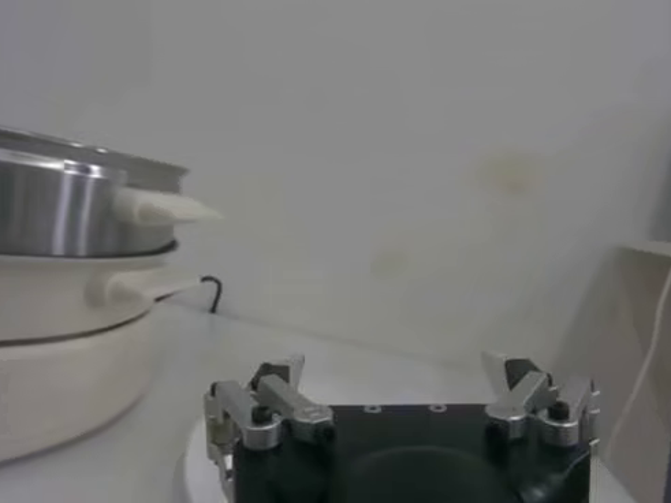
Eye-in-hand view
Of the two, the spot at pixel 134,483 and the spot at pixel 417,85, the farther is the spot at pixel 417,85.
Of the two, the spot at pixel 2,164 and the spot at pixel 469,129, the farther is the spot at pixel 469,129.
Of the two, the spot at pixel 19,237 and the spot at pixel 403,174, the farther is the spot at pixel 403,174.
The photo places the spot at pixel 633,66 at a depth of 69.6 centimetres.
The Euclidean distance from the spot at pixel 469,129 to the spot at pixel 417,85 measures 10.8 centimetres.
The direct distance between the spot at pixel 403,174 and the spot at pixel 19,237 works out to 54.1 centimetres.
